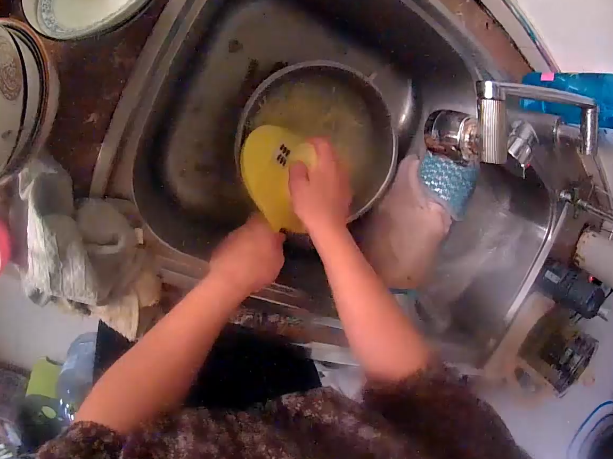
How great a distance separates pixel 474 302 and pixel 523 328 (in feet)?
0.462

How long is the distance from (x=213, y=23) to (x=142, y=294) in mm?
373

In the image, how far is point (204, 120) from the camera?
17.09 inches

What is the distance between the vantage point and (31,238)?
0.207 metres

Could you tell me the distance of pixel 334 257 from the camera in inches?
14.12

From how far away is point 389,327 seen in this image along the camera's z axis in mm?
331

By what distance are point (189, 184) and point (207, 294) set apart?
0.764ft

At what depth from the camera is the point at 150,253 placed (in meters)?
0.293

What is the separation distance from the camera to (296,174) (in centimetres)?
37.9

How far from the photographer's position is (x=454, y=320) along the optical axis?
61.7cm

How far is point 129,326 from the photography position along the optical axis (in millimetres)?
282

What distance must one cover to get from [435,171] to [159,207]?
38.8 cm

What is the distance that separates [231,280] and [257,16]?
1.266ft

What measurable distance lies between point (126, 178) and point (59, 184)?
0.219 ft

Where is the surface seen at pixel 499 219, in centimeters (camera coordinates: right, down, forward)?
(39.6, -2.4, 59.0)

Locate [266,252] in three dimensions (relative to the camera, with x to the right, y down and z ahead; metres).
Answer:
(-0.040, 0.023, 0.332)

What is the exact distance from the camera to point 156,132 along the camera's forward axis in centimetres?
39.7

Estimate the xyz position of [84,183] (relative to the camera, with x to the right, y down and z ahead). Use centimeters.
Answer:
(-20.2, -4.6, 24.9)
